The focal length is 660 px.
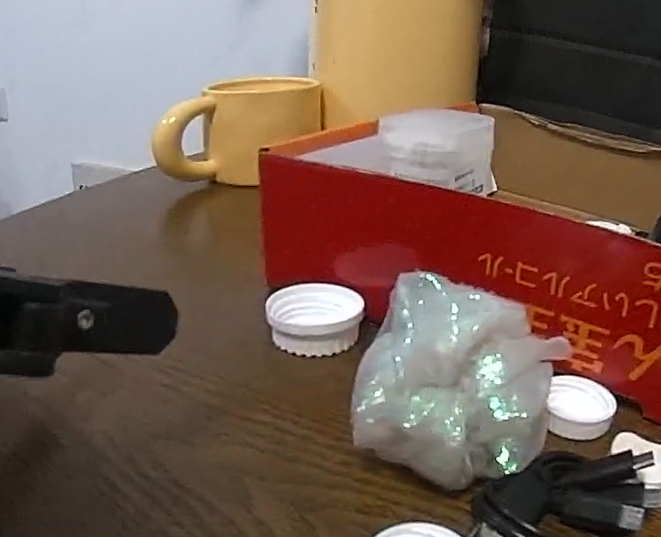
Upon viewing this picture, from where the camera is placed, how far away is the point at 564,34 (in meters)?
0.548

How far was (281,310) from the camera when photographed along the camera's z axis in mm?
274

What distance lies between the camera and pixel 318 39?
1.764 ft

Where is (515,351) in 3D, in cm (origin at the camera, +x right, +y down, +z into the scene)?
(5.1, 2.2, 17.7)

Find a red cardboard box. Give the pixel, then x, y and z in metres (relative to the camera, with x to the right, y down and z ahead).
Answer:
(590,314), at (0.093, 0.014, 0.224)

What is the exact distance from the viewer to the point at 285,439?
21.7 centimetres

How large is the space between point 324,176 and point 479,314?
0.399 feet

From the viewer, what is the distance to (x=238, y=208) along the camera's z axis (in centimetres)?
45.7

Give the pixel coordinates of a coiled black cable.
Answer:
(555,509)

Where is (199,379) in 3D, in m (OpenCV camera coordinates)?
(-0.052, 0.042, 0.254)

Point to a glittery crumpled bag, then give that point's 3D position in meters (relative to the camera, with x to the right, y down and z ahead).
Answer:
(449, 385), at (0.032, 0.031, 0.175)

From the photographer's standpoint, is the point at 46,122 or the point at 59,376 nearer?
the point at 59,376

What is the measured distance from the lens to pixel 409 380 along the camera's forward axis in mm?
180

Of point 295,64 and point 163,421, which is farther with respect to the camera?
point 295,64

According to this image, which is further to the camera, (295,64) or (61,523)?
(295,64)

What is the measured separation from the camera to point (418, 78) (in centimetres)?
50.4

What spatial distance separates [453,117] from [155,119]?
0.886 metres

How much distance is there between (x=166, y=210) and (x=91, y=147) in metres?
0.904

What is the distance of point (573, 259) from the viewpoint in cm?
22.1

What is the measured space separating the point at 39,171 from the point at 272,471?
1429 mm
